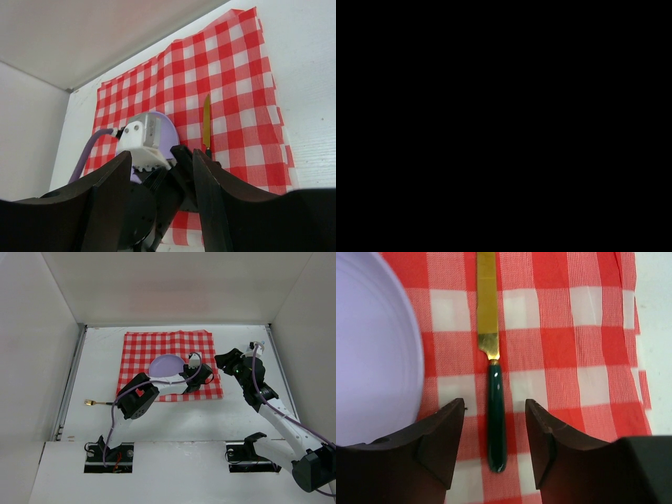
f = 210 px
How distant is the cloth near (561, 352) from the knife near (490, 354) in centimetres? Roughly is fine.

~6 cm

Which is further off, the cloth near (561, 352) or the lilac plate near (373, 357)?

the cloth

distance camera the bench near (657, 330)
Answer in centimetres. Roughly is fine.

18 cm or so.

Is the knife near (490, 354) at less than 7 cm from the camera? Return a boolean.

False

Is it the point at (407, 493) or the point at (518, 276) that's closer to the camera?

The point at (407, 493).

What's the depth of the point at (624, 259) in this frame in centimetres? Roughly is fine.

Around 17 cm.

